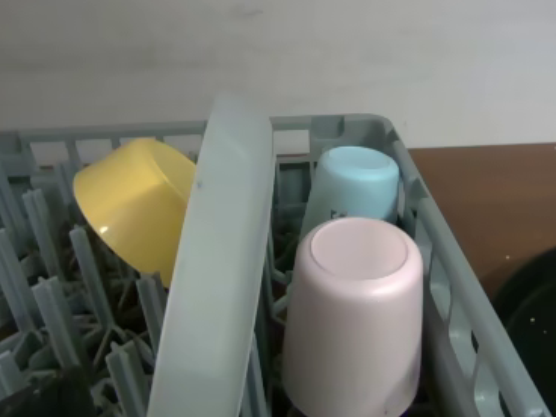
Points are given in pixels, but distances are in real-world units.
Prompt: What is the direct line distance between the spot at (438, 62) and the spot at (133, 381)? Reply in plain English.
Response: Approximately 494 millimeters.

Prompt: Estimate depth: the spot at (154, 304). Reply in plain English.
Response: About 265 millimeters.

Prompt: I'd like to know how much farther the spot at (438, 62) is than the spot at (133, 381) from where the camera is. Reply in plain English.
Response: About 342 millimeters.

